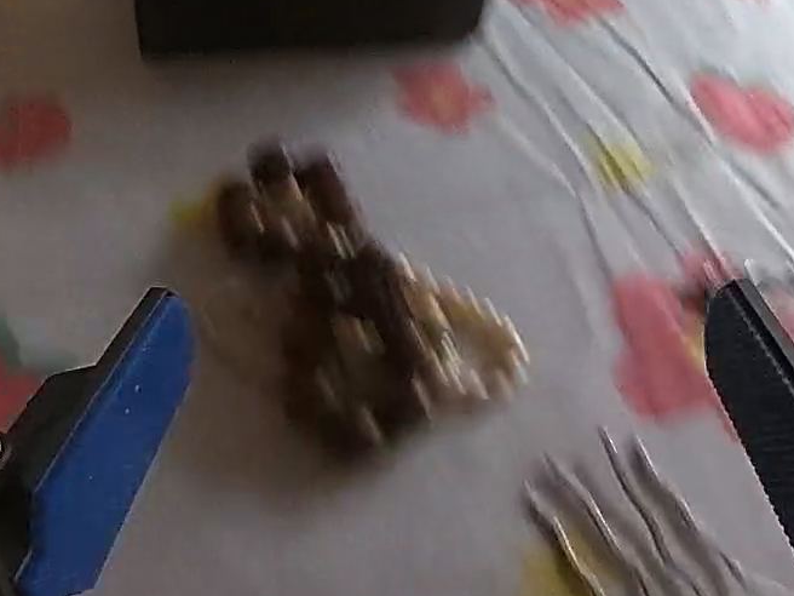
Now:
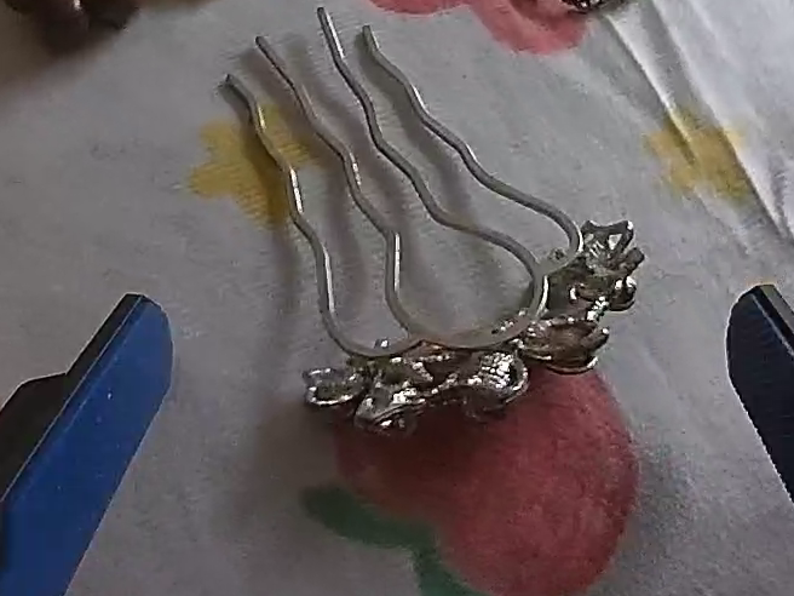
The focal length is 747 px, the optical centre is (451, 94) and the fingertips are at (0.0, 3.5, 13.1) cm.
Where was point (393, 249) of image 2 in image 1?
out of view
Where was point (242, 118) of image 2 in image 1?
[548, 540]
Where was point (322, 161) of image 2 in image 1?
[621, 579]
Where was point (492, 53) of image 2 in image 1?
[733, 456]
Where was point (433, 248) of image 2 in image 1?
out of view
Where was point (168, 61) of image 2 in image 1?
[464, 475]
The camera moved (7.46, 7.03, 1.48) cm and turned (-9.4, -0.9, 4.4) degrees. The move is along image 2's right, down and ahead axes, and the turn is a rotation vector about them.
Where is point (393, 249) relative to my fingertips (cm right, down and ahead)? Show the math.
Match in image 1: out of view, so can't triangulate
Estimated depth: about 13.4 cm
Right of the camera = (x - centre x) * depth / focal length = (393 - 451) * 13.4 / 747 = -1.0 cm
Down from the camera = (y - centre y) * depth / focal length = (249 - 94) * 13.4 / 747 = 2.8 cm
From the fingertips = (right, down, depth) - fingertips = (-1.0, 2.8, 13.4) - (0.0, 3.5, 13.1) = (-1.0, -0.7, 0.3) cm
Is that point where the fingertips would close? maybe
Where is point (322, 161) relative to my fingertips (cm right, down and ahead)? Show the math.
Match in image 1: (621, 579)
Lens distortion: too large to triangulate
Estimated depth: about 14.5 cm
Right of the camera = (x - centre x) * depth / focal length = (322 - 451) * 14.5 / 747 = -2.5 cm
Down from the camera = (y - centre y) * depth / focal length = (161 - 94) * 14.5 / 747 = 1.3 cm
From the fingertips = (right, down, depth) - fingertips = (-2.5, 1.3, 14.5) - (0.0, 3.5, 13.1) = (-2.5, -2.2, 1.4) cm
Is that point where the fingertips would close? no
